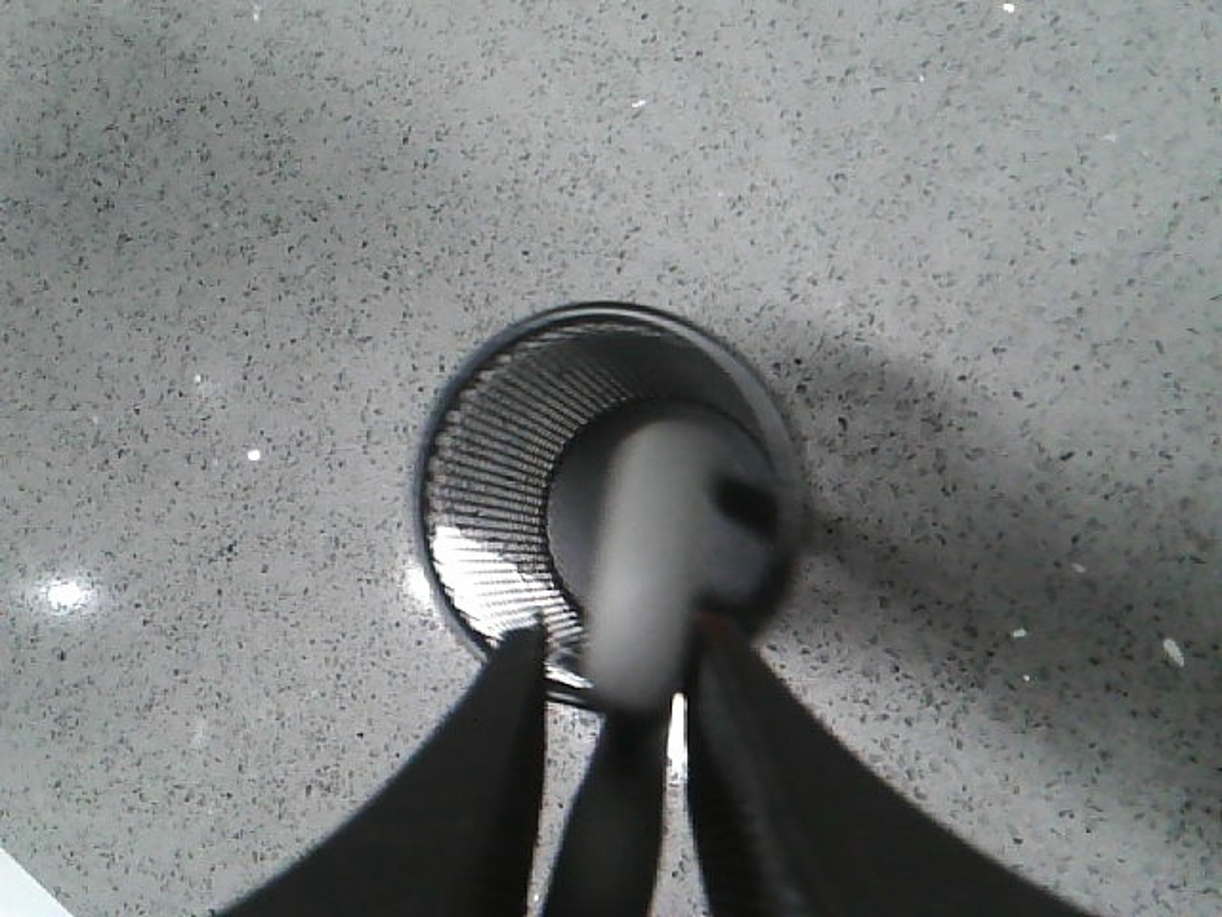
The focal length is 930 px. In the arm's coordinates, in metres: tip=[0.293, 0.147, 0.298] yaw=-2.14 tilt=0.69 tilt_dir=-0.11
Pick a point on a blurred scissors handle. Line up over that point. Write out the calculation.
Blurred scissors handle: at (652, 553)
Spot straight below the gripper: (623, 693)
Gap right in the picture ≈ 0.005 m
Gap up in the picture ≈ 0.016 m
Picture right, in the arm's axes = (cos(yaw), sin(yaw)) = (cos(-2.14), sin(-2.14)) = (-0.539, -0.842)
Picture up, in the arm's axes = (-sin(yaw), cos(yaw)) = (0.842, -0.539)
Move = gap right × picture right + gap up × picture up = 0.005 × (-0.539, -0.842) + 0.016 × (0.842, -0.539) = (0.011, -0.013) m
Goal = tip + move = (0.293, 0.147) + (0.011, -0.013) = (0.304, 0.134) m
Length of the move = √(0.011² + (-0.013)²) = 0.017 m
Already lined up (within 0.02 m)? 0.017 < 0.02, so yes
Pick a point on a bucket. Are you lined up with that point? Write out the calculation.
Bucket: at (497, 497)
Spot straight below the gripper: (623, 693)
Gap right in the picture ≈ -0.077 m
Gap up in the picture ≈ 0.050 m
Picture right, in the arm's axes = (cos(yaw), sin(yaw)) = (cos(-2.14), sin(-2.14)) = (-0.539, -0.842)
Picture up, in the arm's axes = (-sin(yaw), cos(yaw)) = (0.842, -0.539)
Move = gap right × picture right + gap up × picture up = -0.077 × (-0.539, -0.842) + 0.050 × (0.842, -0.539) = (0.084, 0.038) m
Goal = tip + move = (0.293, 0.147) + (0.084, 0.038) = (0.377, 0.185) m
Length of the move = √(0.084² + 0.038²) = 0.092 m
Lined up (within 0.02 m)? 0.092 ≥ 0.02, so no
